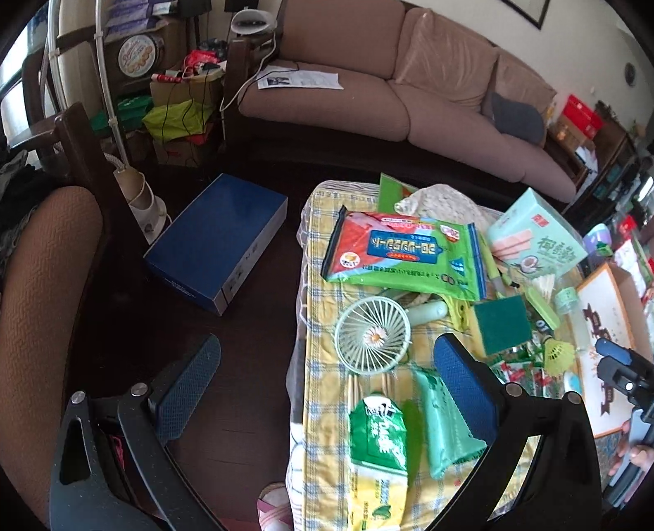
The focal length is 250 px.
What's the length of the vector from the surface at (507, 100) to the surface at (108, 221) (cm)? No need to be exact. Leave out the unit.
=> 182
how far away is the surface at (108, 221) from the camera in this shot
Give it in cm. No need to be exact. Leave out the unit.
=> 41
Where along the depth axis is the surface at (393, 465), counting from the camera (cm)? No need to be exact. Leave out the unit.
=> 19
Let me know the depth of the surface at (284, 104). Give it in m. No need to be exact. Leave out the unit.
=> 0.70
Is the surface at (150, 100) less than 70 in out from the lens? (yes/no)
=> Yes
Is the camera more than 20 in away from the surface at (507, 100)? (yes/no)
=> Yes
